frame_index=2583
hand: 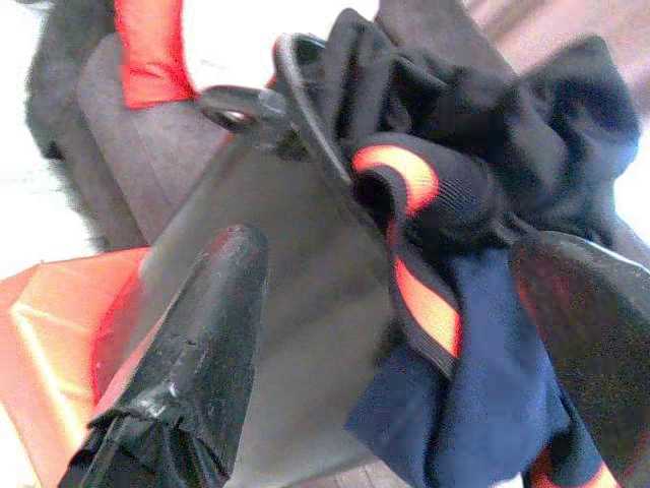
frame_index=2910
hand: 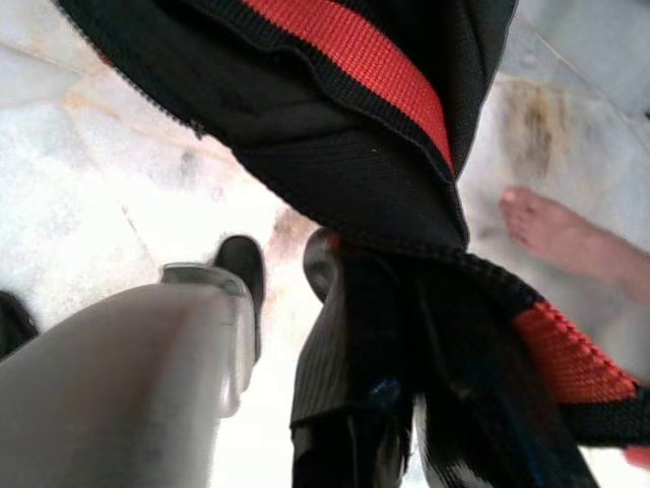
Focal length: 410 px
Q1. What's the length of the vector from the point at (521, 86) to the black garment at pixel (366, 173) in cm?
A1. I get 74.3cm.

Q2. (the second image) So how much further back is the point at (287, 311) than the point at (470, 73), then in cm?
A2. About 53.3cm.

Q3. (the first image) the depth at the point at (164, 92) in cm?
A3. Maybe 64.8cm.

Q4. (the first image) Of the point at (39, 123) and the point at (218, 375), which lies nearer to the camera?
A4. The point at (218, 375) is nearer.

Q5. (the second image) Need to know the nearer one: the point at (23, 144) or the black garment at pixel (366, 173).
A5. Pretty sure it's the black garment at pixel (366, 173).

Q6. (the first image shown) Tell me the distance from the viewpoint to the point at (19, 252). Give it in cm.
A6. 75.5cm from the camera.

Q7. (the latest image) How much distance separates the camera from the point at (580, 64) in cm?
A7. The depth is 71.5cm.

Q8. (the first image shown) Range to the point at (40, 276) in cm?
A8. Its depth is about 36.0cm.

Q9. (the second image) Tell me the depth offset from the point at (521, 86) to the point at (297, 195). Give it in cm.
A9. Looks like -62.5cm.

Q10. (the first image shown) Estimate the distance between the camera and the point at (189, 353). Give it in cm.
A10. Its depth is about 6.0cm.

